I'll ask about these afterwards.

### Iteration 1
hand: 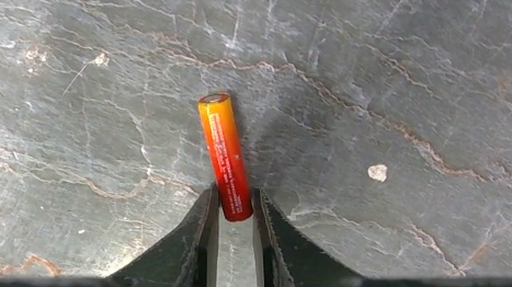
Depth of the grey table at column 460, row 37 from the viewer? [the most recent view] 127 millimeters

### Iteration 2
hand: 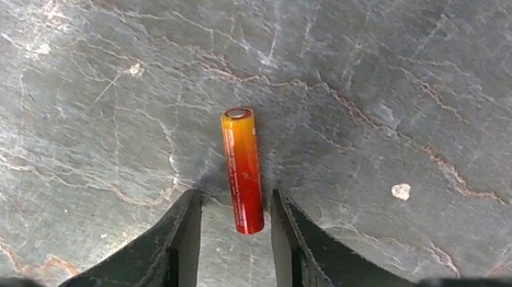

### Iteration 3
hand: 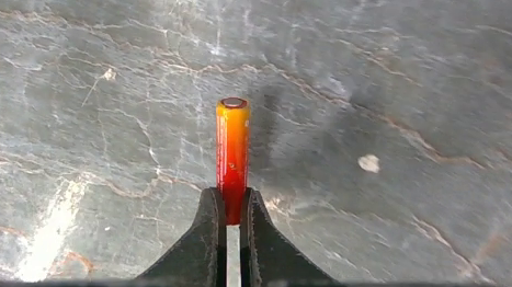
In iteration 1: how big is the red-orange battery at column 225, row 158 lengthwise 45 millimeters
